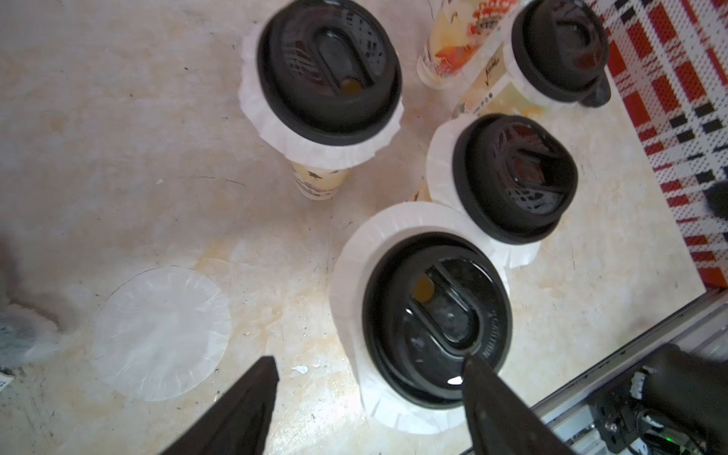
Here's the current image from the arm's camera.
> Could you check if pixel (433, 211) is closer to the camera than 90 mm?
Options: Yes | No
No
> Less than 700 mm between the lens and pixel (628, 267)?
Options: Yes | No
Yes
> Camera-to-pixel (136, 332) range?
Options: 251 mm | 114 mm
251 mm
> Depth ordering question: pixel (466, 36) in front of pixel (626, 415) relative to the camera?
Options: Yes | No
Yes
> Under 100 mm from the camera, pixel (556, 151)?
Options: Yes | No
No
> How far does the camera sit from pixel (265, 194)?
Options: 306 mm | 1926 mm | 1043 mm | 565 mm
306 mm
